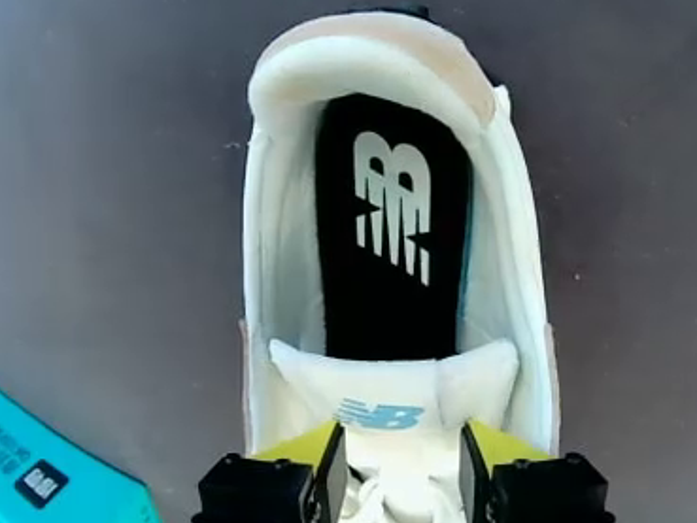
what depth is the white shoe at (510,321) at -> Roughly 105 millimeters.
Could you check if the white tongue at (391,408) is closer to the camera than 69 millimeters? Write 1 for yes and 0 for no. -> 0
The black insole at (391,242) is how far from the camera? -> Roughly 152 millimeters.
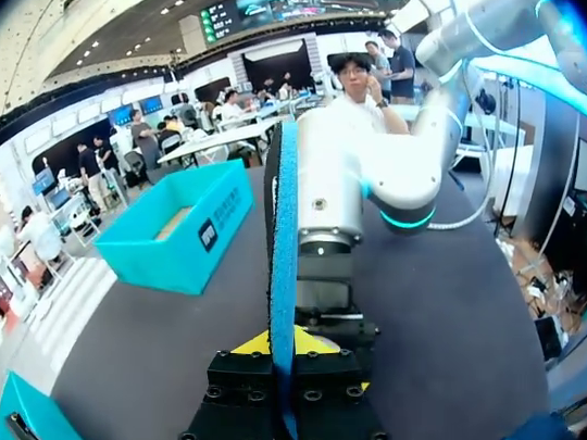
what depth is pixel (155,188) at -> Roughly 644 millimeters.
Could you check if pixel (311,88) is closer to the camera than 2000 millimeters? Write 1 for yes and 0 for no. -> 0
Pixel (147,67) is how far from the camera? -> Roughly 5089 millimeters.
